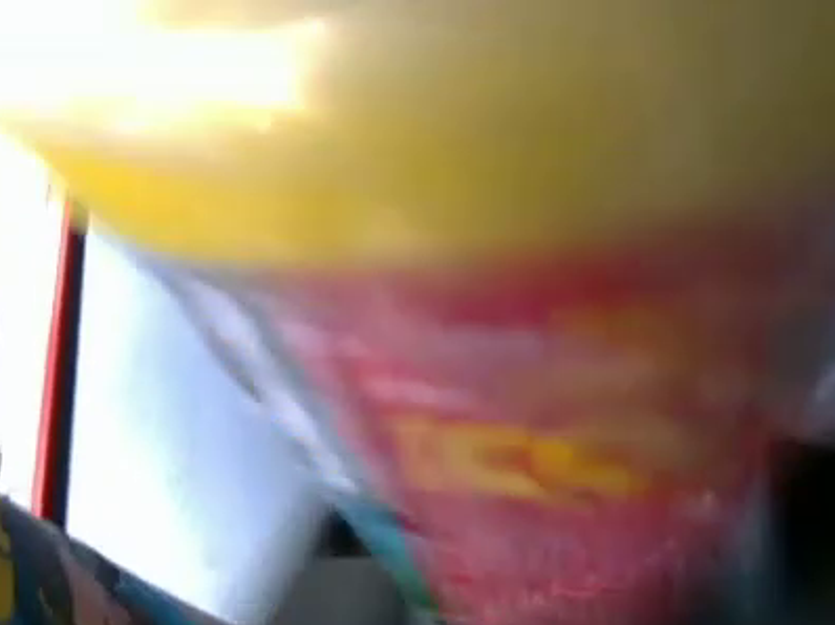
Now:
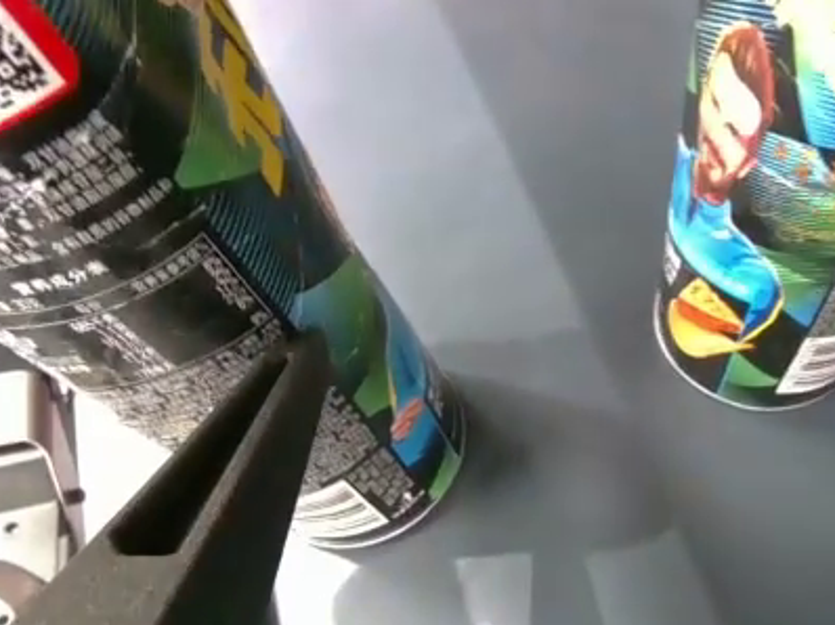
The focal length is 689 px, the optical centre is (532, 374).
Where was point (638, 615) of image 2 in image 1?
out of view
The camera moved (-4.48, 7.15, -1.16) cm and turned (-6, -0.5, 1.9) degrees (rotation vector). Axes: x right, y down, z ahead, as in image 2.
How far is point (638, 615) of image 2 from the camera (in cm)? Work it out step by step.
Same point in image 1: out of view, so can't triangulate
Estimated depth ≈ 18.4 cm
